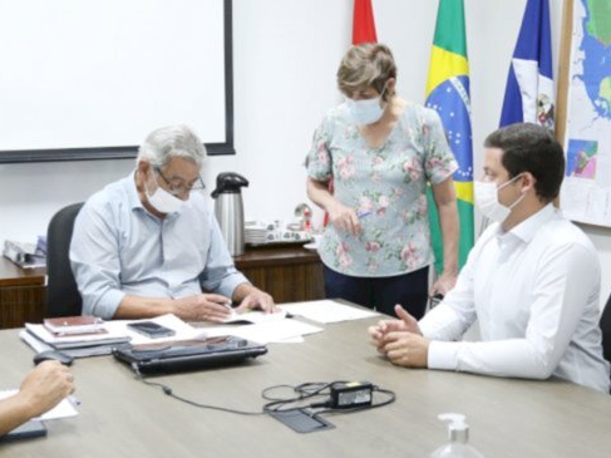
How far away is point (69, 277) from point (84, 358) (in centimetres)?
80

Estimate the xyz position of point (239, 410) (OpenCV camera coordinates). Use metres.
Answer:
(-0.14, 0.40, 2.21)

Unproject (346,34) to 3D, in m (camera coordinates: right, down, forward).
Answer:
(0.20, -0.96, 5.01)

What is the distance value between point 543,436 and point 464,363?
48 cm

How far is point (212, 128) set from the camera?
4.64 meters

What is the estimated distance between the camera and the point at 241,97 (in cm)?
480

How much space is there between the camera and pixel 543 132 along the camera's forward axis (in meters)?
2.65

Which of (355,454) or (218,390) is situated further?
(218,390)

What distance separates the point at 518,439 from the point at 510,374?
1.49ft

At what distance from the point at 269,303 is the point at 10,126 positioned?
5.37ft

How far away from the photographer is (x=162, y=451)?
196 cm

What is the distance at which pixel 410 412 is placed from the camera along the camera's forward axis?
7.21ft

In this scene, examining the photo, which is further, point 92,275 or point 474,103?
point 474,103

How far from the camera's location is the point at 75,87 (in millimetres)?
4328

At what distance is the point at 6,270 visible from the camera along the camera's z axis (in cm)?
392

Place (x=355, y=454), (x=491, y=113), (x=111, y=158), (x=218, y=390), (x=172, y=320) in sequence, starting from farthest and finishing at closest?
(x=491, y=113) > (x=111, y=158) > (x=172, y=320) > (x=218, y=390) > (x=355, y=454)

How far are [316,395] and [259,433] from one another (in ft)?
0.92

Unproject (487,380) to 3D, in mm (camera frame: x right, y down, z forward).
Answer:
(439, 366, 2445)

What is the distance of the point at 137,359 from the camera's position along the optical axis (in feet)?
8.17

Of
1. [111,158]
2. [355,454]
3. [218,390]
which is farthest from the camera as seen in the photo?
[111,158]

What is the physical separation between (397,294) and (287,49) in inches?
63.7

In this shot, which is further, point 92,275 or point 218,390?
point 92,275

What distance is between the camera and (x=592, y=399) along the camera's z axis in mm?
2308
